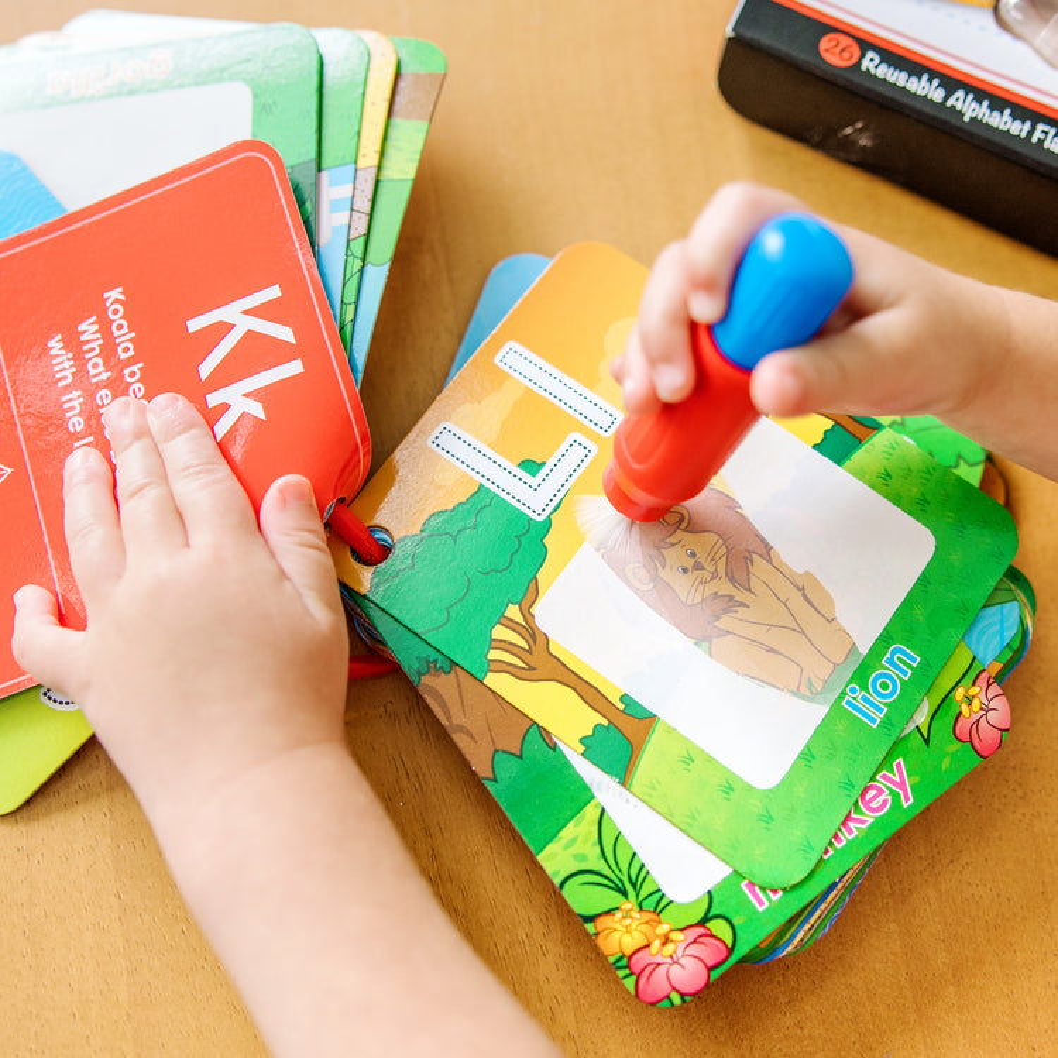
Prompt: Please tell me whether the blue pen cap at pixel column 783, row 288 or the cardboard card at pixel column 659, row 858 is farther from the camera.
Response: cardboard card

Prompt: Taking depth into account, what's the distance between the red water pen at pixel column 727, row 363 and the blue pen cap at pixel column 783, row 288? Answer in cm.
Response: 2.6

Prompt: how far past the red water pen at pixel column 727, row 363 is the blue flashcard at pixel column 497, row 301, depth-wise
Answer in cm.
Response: 11.2

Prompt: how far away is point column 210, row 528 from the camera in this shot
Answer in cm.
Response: 34.6

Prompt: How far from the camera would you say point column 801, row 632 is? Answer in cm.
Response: 36.7

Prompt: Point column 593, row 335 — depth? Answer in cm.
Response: 39.2

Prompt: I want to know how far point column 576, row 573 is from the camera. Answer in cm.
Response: 36.8

